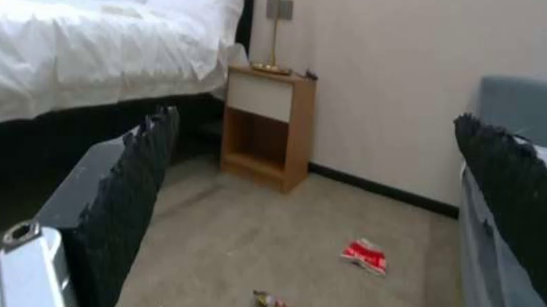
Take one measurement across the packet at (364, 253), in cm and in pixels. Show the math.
Actual size ≈ 14.9 cm
Opposite edges: (347, 246), (385, 263)
Size in pixels = √((385 − 347)² + (263 − 246)²) = 42 px
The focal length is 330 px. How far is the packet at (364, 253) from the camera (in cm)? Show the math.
Depth = focal length × actual size ÷ size in pixels = 330 × 14.9 ÷ 42 = 117.1 cm
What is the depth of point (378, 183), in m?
1.895
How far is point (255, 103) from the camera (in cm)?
172.4
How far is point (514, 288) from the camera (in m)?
0.566
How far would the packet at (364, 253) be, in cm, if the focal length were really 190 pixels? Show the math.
Depth = focal length × actual size ÷ size in pixels = 190 × 14.9 ÷ 42 = 67.4 cm
